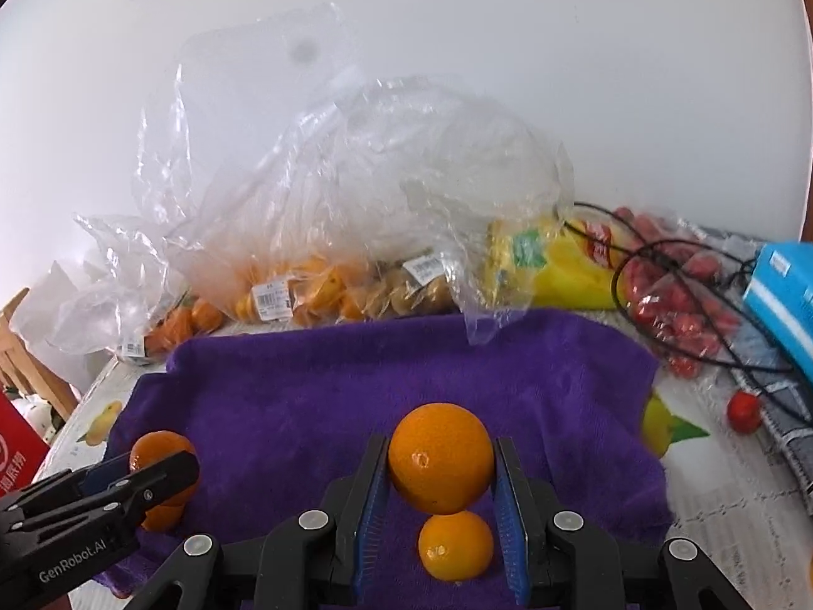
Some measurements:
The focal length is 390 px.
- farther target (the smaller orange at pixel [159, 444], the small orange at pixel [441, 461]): the smaller orange
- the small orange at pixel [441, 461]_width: 29 millimeters
